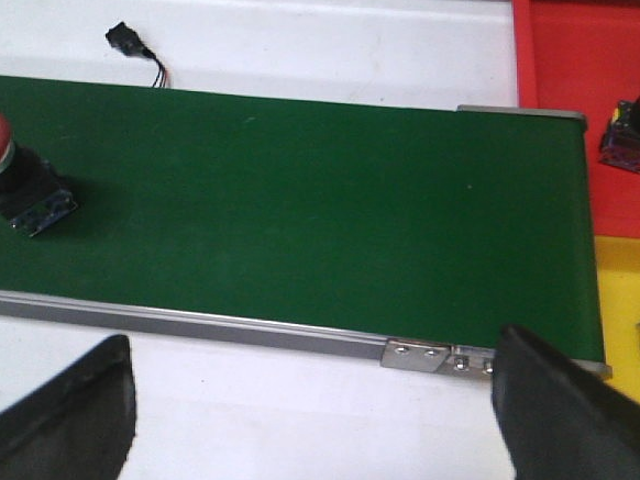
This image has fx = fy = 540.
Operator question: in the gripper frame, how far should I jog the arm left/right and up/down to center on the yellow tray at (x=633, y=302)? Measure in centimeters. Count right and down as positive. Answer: (+20.3, +10.0)
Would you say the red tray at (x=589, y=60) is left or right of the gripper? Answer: right
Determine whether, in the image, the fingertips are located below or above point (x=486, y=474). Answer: above
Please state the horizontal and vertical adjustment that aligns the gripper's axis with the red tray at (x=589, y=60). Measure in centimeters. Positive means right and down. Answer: (+21.5, -4.0)
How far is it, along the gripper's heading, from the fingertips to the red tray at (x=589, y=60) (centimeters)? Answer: 35.4
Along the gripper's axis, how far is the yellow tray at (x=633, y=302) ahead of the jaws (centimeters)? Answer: 21.4
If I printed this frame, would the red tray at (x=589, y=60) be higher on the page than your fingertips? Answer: yes
